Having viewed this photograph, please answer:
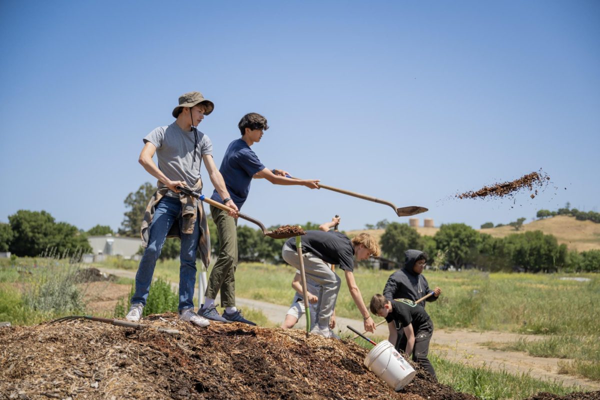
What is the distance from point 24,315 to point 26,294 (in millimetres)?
883

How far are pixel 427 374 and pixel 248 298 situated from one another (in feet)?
43.5

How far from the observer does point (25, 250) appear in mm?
52438

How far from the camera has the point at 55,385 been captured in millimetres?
3521

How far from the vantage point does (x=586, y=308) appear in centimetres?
1253

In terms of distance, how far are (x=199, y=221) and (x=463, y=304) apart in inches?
414

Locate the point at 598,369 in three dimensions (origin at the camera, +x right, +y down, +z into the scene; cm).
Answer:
(406, 231, 766)

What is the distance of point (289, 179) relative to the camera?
6.16 meters

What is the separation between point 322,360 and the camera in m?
4.93

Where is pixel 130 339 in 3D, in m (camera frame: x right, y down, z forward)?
(-1.27, 1.05, 4.23)

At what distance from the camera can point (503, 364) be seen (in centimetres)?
871

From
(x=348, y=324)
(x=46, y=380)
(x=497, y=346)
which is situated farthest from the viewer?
(x=348, y=324)

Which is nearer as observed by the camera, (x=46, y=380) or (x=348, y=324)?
(x=46, y=380)

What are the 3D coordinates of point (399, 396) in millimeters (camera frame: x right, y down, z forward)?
(844, 1664, 4762)

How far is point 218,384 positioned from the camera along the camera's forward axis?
394cm

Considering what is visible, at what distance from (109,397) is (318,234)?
3.25 metres

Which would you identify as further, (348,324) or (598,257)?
(598,257)

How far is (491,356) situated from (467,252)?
7058cm

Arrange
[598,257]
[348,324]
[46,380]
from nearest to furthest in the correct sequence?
[46,380], [348,324], [598,257]

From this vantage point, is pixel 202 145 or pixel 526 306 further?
pixel 526 306

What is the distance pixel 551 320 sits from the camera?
40.5 feet

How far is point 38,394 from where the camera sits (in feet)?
11.2

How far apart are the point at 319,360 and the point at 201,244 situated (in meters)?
1.56
